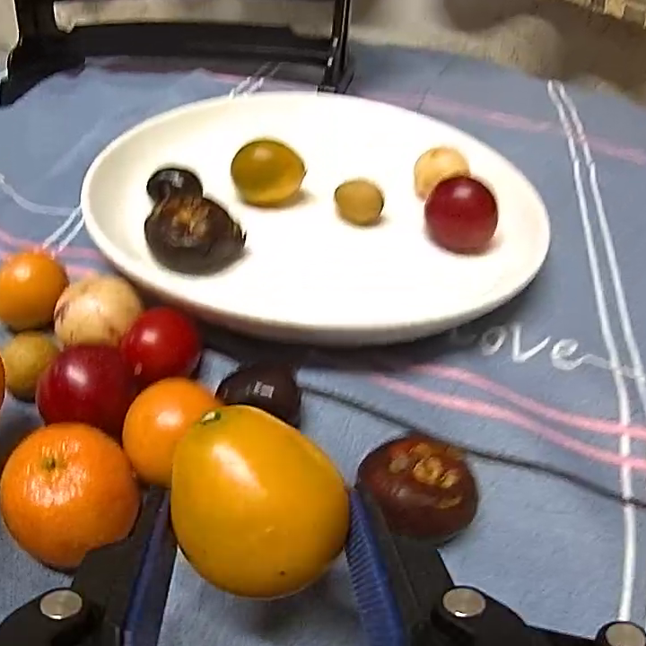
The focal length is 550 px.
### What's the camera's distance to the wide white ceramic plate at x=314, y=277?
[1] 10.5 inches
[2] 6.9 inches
[1] 10.5 inches

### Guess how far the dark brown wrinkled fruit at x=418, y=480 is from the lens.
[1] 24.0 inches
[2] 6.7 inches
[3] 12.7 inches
[2] 6.7 inches

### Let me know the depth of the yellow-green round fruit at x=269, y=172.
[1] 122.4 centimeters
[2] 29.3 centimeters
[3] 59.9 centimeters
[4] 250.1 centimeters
[2] 29.3 centimeters

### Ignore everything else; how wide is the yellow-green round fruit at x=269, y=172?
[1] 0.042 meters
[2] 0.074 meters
[1] 0.042 meters

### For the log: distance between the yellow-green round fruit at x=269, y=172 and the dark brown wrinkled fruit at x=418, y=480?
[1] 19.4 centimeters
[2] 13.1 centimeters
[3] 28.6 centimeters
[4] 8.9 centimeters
[1] 19.4 centimeters

